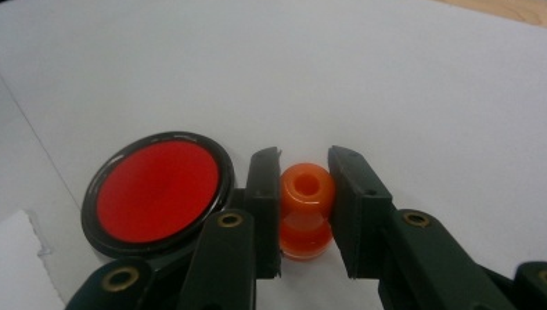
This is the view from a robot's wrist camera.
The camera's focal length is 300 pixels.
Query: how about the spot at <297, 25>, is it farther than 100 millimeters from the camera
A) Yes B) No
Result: A
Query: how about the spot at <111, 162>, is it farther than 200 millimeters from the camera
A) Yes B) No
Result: B
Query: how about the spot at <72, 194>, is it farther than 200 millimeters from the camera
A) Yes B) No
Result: B
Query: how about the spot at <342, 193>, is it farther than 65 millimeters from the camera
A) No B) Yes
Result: B
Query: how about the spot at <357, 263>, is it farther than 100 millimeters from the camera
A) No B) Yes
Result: A
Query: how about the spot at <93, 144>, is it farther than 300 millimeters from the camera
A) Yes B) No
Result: B
